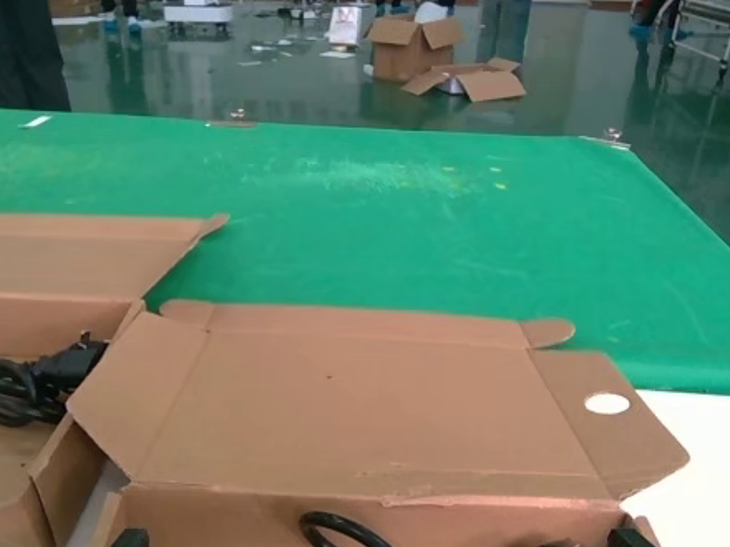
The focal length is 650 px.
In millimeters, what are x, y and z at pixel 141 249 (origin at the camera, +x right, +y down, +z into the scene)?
(-198, -21, 570)

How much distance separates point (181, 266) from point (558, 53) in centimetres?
476.1

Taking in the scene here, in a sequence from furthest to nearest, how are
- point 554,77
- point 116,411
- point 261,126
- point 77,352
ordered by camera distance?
1. point 554,77
2. point 261,126
3. point 77,352
4. point 116,411

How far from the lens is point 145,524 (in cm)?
30.6

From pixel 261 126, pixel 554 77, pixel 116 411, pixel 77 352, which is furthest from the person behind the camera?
pixel 554 77

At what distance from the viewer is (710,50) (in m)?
4.822

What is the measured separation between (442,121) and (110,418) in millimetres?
3060

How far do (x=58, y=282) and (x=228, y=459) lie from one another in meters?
0.237

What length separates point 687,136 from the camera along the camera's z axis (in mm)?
3119

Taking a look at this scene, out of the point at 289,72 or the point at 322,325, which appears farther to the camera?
the point at 289,72

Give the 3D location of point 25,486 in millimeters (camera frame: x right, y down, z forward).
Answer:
(-160, 100, 296)

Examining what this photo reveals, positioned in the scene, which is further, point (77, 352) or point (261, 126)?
point (261, 126)

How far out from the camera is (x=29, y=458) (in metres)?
0.377

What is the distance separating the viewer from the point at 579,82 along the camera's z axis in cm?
402.2

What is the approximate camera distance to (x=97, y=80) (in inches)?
153.54

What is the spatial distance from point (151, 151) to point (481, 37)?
4794 millimetres

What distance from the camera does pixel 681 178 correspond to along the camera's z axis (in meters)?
2.623

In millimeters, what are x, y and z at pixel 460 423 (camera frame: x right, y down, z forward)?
(53, 84, 365)

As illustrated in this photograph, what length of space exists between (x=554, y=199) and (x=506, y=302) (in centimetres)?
24.4

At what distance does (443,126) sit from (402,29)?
0.908 metres

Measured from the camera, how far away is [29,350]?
462 millimetres

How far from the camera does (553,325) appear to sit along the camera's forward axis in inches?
19.00

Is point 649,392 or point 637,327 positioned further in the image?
point 637,327
